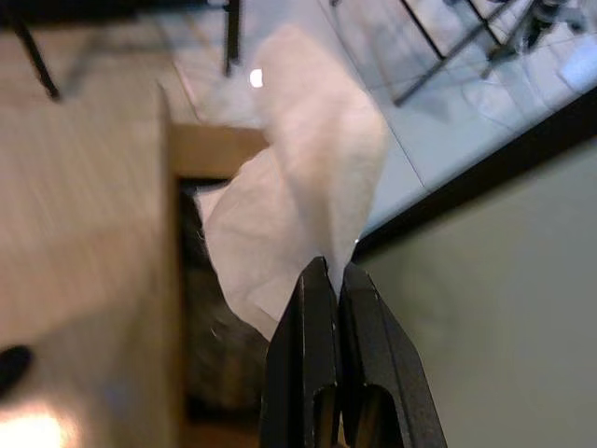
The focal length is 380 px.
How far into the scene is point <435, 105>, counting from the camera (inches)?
38.9 inches
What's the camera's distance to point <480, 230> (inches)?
10.4 inches
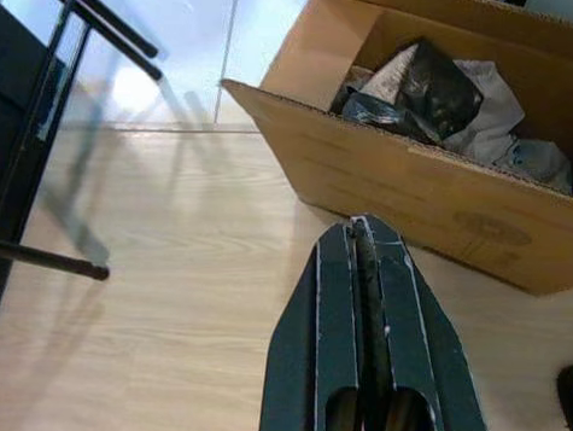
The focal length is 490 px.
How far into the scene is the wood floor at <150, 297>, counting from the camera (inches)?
31.8 inches
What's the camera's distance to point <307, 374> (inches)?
2.7 inches
